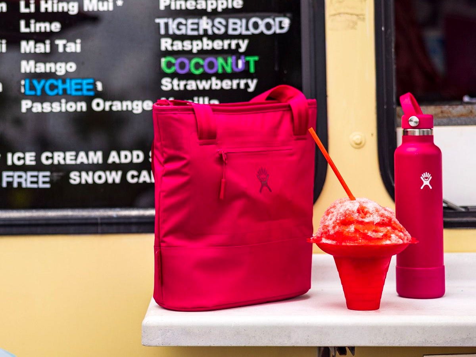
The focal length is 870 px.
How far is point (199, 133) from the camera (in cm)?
122.6
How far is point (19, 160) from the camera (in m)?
1.487
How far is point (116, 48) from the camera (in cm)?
148.2
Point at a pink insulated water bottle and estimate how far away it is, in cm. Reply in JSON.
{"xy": [419, 204], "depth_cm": 127.9}
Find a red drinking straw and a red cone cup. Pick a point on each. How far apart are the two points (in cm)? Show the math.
Red drinking straw: at (331, 162), depth ≈ 125.3 cm
Red cone cup: at (362, 271), depth ≈ 120.7 cm
Difference in the image plane ≈ 15.6 cm
Depth difference = 125.3 − 120.7 = 4.6 cm
Total distance = √(difference in the image plane² + depth difference²) = √(15.6² + 4.6²) = 16.3 cm
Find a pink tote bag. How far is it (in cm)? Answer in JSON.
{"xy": [233, 201], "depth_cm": 125.0}
